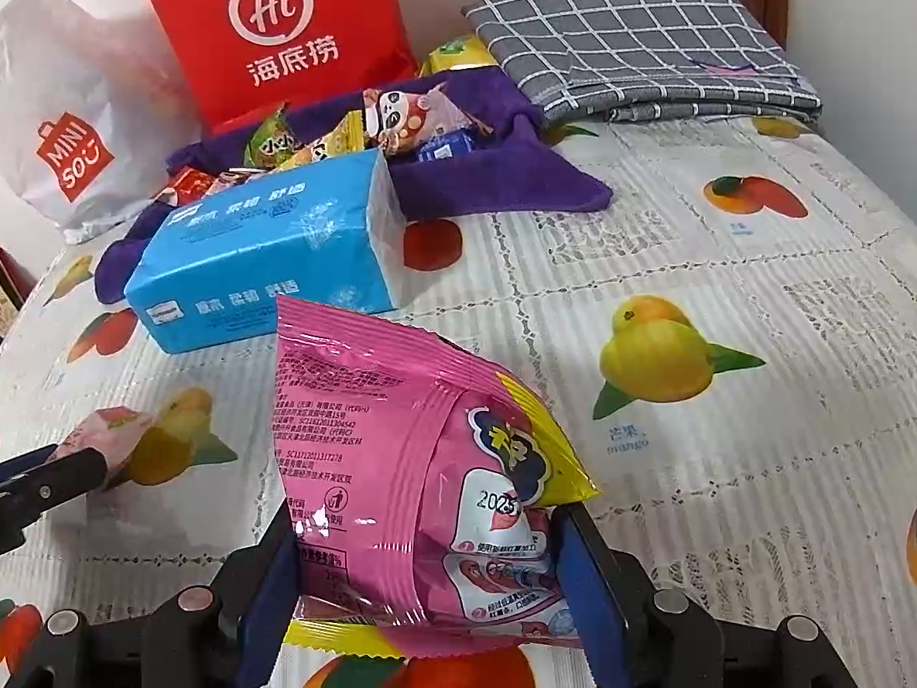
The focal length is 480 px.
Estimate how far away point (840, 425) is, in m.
0.150
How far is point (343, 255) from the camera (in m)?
0.219
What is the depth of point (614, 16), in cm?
37.1
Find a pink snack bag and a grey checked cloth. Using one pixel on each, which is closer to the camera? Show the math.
Pink snack bag: at (417, 464), depth ~ 9.6 cm
Grey checked cloth: at (619, 45), depth ~ 36.1 cm
Compare the depths: 9.6 < 36.1
Closer: pink snack bag
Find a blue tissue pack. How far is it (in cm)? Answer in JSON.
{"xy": [318, 230], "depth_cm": 21.1}
